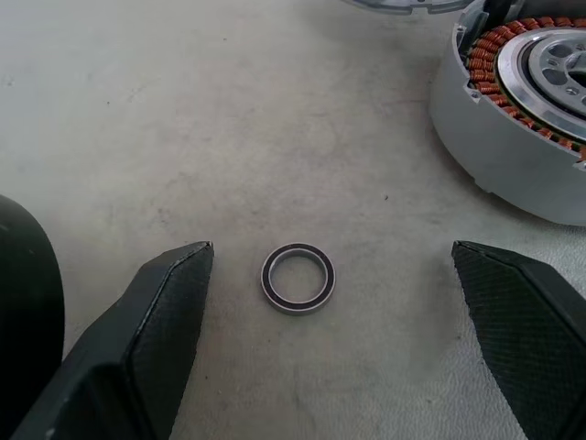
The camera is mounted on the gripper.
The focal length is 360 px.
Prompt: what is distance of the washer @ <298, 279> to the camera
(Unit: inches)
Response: 4.0in, roughly.

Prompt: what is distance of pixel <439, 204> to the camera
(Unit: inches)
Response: 4.5in, roughly.

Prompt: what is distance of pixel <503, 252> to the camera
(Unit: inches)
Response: 3.3in, roughly.

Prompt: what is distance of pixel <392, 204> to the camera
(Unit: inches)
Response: 4.5in, roughly.

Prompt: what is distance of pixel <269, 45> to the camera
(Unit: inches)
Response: 6.2in, roughly.

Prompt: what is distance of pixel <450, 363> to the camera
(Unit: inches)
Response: 3.5in, roughly.

